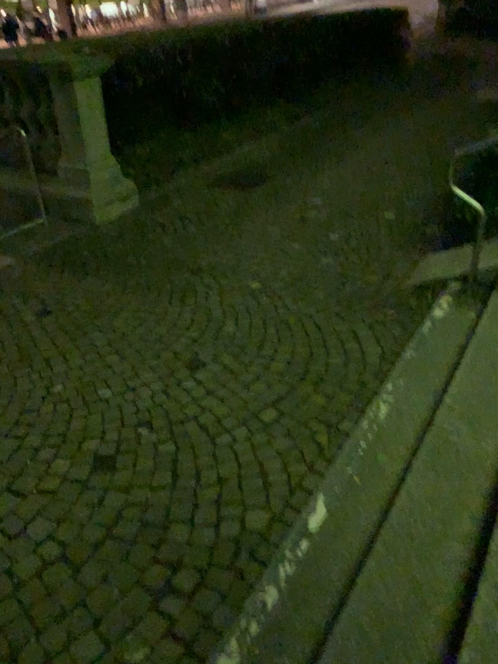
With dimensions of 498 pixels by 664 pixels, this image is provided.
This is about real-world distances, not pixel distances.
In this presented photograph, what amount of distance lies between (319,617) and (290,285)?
8.48 ft

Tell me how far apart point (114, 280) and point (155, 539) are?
8.09 feet

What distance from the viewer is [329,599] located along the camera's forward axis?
176cm

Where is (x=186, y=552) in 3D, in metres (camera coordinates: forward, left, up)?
(2.10, 0.23, -0.87)

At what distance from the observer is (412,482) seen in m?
2.07

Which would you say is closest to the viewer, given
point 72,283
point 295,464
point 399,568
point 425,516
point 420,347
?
point 399,568

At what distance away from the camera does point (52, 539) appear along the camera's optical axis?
2189 mm

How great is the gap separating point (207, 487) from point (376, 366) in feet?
4.02

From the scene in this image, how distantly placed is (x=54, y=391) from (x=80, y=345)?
1.60ft

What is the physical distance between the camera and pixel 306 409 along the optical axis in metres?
2.80

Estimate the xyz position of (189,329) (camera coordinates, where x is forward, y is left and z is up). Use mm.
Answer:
(3547, 379, -30)

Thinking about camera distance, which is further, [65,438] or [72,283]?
[72,283]

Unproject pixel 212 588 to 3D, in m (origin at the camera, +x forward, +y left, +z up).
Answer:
(1.95, 0.13, -0.94)

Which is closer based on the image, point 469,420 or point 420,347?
point 469,420

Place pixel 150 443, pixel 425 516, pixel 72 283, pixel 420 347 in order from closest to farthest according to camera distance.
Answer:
pixel 425 516
pixel 150 443
pixel 420 347
pixel 72 283

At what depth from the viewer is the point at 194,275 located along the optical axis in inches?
165

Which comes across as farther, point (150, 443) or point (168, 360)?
point (168, 360)

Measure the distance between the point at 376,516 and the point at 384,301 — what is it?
194 cm

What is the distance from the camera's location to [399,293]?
380cm

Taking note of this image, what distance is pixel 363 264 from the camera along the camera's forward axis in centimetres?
425

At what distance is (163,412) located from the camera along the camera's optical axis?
2.85 metres

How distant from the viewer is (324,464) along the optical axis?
7.91 feet

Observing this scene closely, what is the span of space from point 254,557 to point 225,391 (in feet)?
3.55
